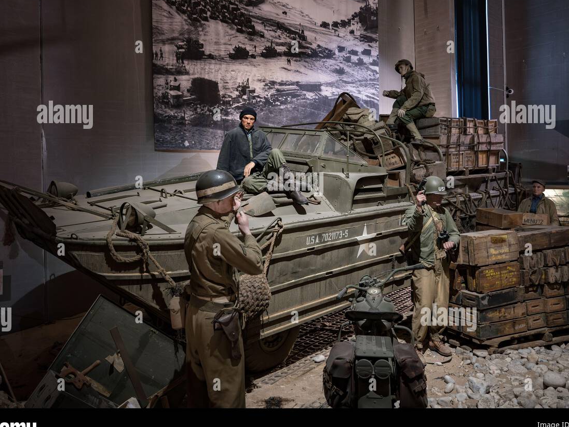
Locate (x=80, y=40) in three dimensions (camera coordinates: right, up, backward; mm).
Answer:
(-2726, 2307, -5873)

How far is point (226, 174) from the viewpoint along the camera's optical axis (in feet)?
9.95

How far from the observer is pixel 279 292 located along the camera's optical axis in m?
4.28

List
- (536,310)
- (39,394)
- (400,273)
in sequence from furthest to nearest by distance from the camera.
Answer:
(400,273) > (536,310) > (39,394)

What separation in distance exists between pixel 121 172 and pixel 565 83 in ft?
20.4

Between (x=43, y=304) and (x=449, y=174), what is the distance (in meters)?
6.37

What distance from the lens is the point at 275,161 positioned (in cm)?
484

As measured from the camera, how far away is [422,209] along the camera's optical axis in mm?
4617

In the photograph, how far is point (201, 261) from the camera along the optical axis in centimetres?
296

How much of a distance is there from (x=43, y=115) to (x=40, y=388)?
11.8ft

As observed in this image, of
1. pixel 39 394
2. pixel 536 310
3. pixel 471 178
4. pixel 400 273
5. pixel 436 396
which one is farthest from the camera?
pixel 471 178

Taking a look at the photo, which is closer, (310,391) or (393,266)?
(310,391)

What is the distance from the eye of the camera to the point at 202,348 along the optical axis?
9.87 feet

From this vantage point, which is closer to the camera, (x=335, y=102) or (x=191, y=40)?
(x=191, y=40)

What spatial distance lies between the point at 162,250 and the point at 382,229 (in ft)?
9.46

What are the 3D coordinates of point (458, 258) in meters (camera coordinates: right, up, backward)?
(1.96, -0.51, -4.89)

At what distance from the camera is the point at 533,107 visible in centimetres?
605

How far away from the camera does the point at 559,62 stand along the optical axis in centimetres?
575

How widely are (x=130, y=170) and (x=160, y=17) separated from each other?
2.28 metres

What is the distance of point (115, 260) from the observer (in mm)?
3510

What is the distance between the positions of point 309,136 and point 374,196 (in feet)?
4.49

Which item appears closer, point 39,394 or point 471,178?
point 39,394

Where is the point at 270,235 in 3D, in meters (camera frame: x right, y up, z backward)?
(-0.13, -0.21, -4.09)
